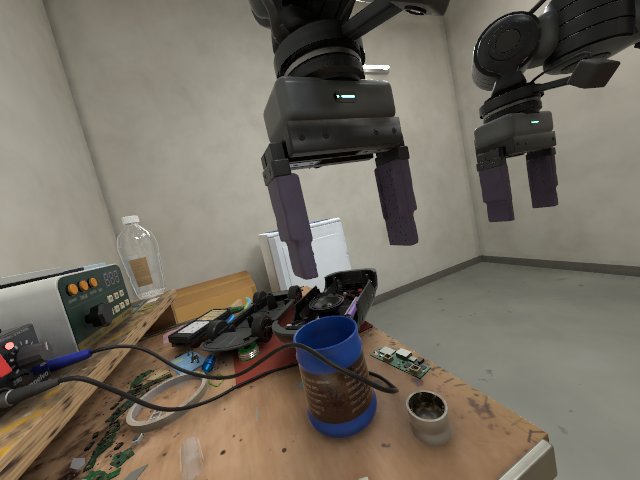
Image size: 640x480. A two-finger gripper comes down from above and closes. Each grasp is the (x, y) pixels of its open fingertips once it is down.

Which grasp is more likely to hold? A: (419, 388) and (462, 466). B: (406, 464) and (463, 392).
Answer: A

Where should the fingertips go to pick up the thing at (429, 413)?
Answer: [[410, 385], [449, 477]]

